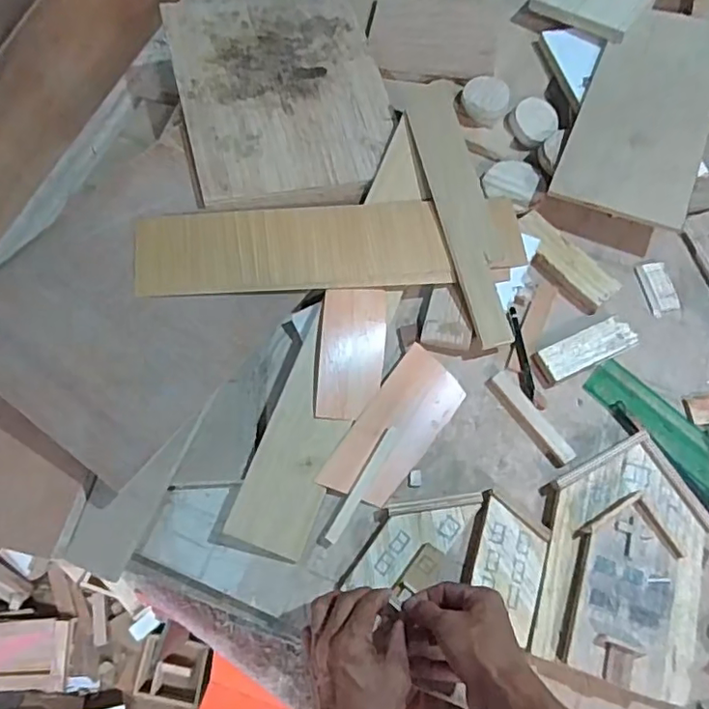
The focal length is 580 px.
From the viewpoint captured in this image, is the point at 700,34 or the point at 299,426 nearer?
the point at 299,426

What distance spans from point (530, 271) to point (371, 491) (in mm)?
333

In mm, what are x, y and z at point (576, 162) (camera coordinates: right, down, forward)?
(279, -241, 725)

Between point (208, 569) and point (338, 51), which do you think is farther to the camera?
point (338, 51)

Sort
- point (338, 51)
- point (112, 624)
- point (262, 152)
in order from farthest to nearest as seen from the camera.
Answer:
point (112, 624), point (338, 51), point (262, 152)

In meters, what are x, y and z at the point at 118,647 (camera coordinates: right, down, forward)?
(-0.504, 0.626, 1.232)

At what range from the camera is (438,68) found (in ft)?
2.766

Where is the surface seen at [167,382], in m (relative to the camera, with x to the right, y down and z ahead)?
(-0.195, 0.029, 0.602)

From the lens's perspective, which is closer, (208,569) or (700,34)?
(208,569)

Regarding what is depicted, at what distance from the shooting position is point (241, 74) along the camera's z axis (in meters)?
0.763

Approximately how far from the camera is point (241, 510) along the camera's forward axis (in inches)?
23.53

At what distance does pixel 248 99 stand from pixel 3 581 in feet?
3.720

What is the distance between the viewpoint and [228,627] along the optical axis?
654mm

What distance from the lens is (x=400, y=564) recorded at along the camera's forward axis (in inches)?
22.70

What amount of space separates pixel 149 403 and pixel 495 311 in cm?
39.5

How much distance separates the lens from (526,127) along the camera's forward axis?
794mm

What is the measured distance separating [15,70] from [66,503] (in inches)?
39.10

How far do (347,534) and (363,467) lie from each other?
7.1cm

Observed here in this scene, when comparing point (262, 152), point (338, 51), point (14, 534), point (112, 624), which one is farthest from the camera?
point (112, 624)

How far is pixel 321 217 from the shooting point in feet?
2.284

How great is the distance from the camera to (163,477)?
2.010 feet

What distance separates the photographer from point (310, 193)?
718mm

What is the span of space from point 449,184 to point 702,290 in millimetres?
335
